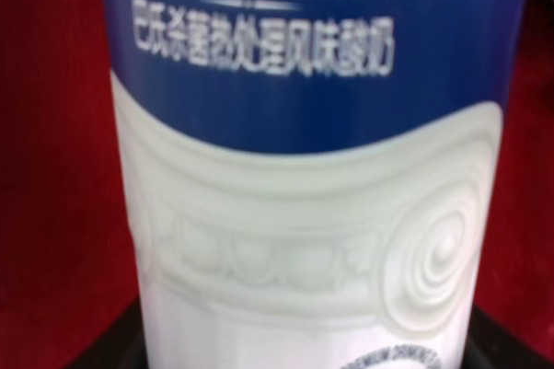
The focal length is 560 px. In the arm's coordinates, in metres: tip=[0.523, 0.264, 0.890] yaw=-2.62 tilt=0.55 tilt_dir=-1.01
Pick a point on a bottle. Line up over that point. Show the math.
Bottle: pixel (311, 106)
Where the gripper would land: (293, 312)
Error right in the image ≈ 0.003 m
Error up in the image ≈ 0.028 m
Image right, in the arm's axes = (cos(yaw), sin(yaw)) = (cos(-2.62), sin(-2.62)) = (-0.867, -0.498)
Image up, in the arm's axes = (-sin(yaw), cos(yaw)) = (0.498, -0.867)
Move = error right × image right + error up × image up = 0.003 × (-0.867, -0.498) + 0.028 × (0.498, -0.867) = (0.011, -0.026) m
Goal = tip + move = (0.523, 0.264) + (0.011, -0.026) = (0.534, 0.238) m
Length of the move = √(0.011² + (-0.026)²) = 0.028 m
Lined up before moving (within 0.02 m)? 0.028 ≥ 0.02, so no
